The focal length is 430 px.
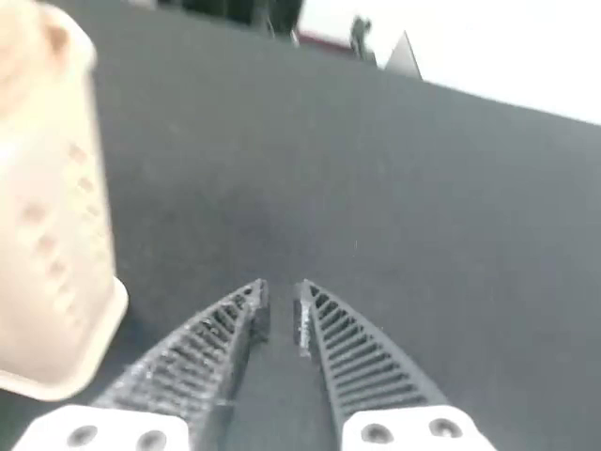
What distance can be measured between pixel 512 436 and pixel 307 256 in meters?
0.174

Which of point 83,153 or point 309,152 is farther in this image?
point 309,152

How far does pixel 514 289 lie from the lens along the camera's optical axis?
34.2cm

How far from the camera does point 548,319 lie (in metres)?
0.331

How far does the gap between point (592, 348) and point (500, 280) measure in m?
0.081

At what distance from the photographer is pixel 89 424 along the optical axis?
7.4cm

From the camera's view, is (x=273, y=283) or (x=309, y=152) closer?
(x=273, y=283)

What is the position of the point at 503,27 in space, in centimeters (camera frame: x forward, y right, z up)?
(129.3, 63.1, 57.8)

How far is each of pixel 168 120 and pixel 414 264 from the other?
0.233 meters

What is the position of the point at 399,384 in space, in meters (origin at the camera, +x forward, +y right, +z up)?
(0.089, 0.022, -0.034)

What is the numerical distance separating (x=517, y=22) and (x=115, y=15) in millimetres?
1239

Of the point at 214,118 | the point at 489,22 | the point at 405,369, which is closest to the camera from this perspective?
the point at 405,369

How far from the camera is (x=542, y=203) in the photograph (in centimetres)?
41.2

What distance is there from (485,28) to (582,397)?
52.12 inches

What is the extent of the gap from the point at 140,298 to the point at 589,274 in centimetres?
36.5

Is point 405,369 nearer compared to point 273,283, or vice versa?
point 405,369

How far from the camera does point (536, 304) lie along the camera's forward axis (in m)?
0.337

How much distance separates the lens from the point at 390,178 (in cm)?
39.0

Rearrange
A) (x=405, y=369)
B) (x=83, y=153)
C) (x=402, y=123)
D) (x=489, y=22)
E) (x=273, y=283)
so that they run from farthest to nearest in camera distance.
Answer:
(x=489, y=22) > (x=402, y=123) > (x=273, y=283) > (x=83, y=153) > (x=405, y=369)

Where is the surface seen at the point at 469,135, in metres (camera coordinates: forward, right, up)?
(0.457, 0.186, 0.089)

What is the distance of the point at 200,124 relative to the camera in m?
0.364

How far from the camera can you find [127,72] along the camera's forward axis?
0.374 m

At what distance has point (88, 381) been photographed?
230mm
